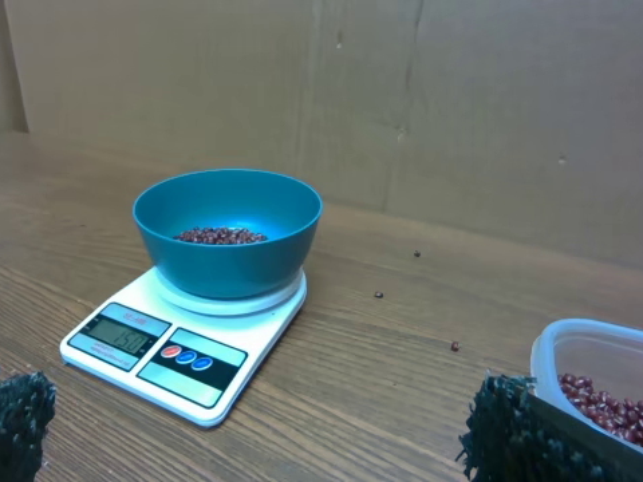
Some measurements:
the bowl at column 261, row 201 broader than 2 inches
Yes
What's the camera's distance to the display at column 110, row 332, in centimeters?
Roughly 36 centimeters
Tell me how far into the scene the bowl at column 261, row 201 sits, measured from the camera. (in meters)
Roughly 0.47 meters
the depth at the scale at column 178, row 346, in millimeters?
Roughly 347 millimeters
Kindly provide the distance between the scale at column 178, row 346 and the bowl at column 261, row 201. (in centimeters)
Roughly 19 centimeters
